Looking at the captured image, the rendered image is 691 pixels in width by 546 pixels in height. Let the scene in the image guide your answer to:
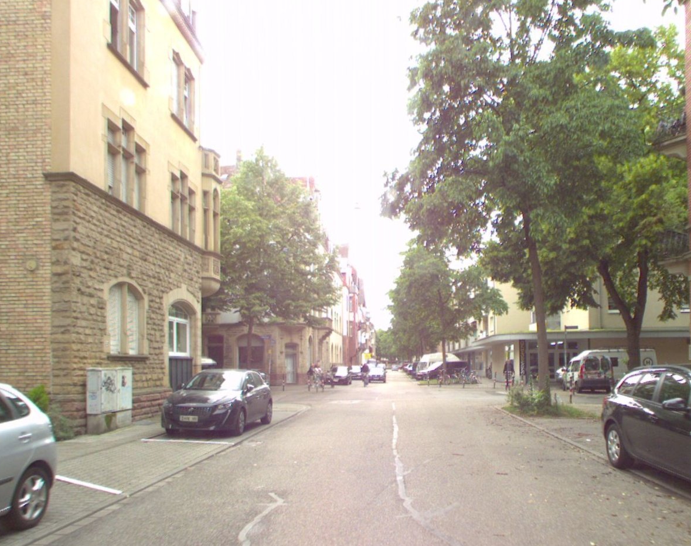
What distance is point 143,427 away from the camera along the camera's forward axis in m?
13.1

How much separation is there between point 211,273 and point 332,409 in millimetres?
6402

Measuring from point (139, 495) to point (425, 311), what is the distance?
135 feet

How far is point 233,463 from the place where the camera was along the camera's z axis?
886 centimetres

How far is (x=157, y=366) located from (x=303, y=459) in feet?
27.7

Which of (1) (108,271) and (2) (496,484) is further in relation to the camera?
(1) (108,271)

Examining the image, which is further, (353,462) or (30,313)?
(30,313)

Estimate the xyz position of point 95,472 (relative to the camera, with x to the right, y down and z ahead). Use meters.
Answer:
(-3.59, 2.83, 7.91)

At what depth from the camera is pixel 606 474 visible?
7125mm

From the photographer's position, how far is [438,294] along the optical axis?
4451 centimetres

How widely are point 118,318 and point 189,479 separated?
7.77 meters

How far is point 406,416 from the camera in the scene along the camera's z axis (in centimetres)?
1541

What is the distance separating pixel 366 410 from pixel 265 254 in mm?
15451

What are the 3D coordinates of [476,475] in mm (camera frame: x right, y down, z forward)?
(1723, 2648, 7163)

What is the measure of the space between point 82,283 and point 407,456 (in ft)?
26.4

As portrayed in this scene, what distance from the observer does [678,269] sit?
53.8 feet

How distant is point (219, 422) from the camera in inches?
466

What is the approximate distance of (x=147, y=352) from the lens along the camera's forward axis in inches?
608

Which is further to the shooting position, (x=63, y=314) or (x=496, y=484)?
(x=63, y=314)

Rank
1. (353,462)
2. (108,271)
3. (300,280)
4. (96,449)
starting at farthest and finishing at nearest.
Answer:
(300,280) > (108,271) > (96,449) > (353,462)

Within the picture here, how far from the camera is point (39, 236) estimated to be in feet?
40.3

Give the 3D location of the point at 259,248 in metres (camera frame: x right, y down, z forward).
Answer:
(-4.72, -1.20, 32.03)

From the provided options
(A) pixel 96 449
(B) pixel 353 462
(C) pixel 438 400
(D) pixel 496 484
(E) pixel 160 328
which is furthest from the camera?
(C) pixel 438 400
